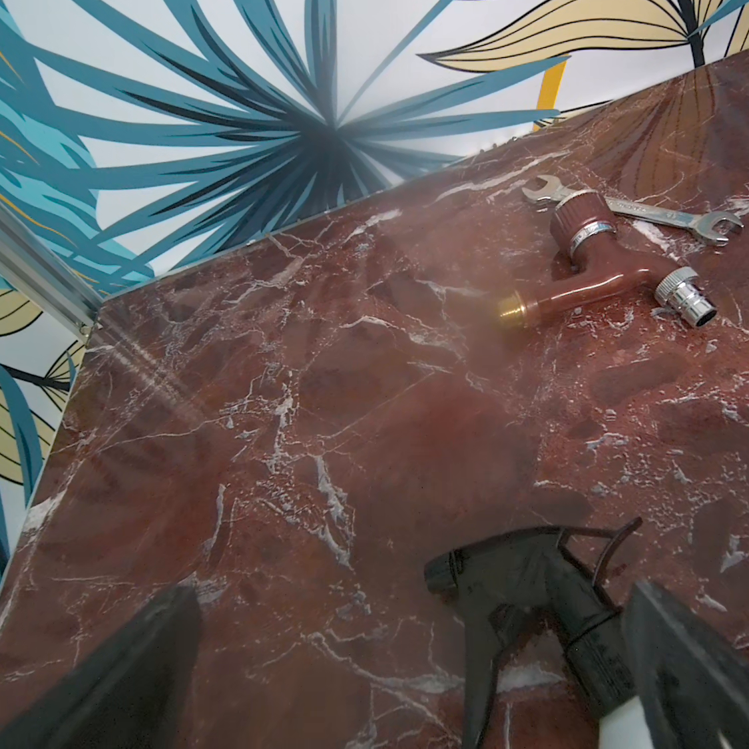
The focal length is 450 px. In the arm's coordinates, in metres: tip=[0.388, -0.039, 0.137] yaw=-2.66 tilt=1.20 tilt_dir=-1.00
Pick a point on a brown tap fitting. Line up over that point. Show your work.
Brown tap fitting: at (594, 281)
Spot straight below the gripper: (476, 675)
Gap right in the image ≈ 0.090 m
Gap up in the image ≈ 0.177 m
Image right, in the arm's axes = (cos(yaw), sin(yaw)) = (cos(-2.66), sin(-2.66)) = (-0.886, -0.463)
Image up, in the arm's axes = (-sin(yaw), cos(yaw)) = (0.463, -0.886)
Move = gap right × image right + gap up × image up = 0.090 × (-0.886, -0.463) + 0.177 × (0.463, -0.886) = (0.002, -0.198) m
Target = tip + move = (0.388, -0.039) + (0.002, -0.198) = (0.390, -0.237) m
Distance to move = √(0.002² + (-0.198)²) = 0.198 m
Lined up before the move (within 0.02 m)? 0.198 ≥ 0.02, so no
